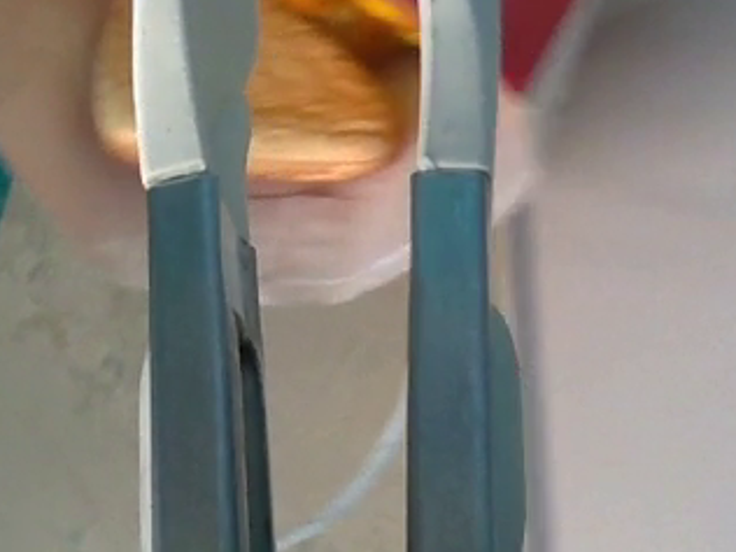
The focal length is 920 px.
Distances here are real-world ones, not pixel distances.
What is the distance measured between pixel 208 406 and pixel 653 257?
28.9 cm

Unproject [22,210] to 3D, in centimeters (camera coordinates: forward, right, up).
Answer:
(66.2, -25.3, 4.8)

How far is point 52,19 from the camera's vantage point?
33.6 centimetres

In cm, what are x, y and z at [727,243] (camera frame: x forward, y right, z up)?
(32.8, 12.7, 1.1)

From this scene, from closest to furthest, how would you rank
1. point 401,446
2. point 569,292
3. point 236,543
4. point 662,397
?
point 236,543
point 662,397
point 569,292
point 401,446

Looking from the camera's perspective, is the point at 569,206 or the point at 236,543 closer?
the point at 236,543

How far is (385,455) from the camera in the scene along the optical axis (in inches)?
15.76

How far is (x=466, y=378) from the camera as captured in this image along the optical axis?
0.083 metres

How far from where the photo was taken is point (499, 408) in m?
0.084

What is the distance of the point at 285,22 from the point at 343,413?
0.179m

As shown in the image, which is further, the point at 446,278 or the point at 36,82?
the point at 36,82

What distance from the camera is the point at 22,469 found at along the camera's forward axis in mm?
582

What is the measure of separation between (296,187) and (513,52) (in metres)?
0.123

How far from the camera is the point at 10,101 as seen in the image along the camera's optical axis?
0.330 m

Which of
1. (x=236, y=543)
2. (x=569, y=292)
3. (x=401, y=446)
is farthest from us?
(x=401, y=446)

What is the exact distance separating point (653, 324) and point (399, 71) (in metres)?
0.132

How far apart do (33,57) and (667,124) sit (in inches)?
9.32

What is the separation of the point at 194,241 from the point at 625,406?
0.906 feet

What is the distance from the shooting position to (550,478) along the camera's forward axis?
34.6 cm

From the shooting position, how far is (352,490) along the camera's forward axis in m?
0.407

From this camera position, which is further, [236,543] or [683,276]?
[683,276]

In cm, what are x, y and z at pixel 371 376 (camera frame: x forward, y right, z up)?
(41.8, 0.1, -4.6)

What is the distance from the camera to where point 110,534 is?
0.508m
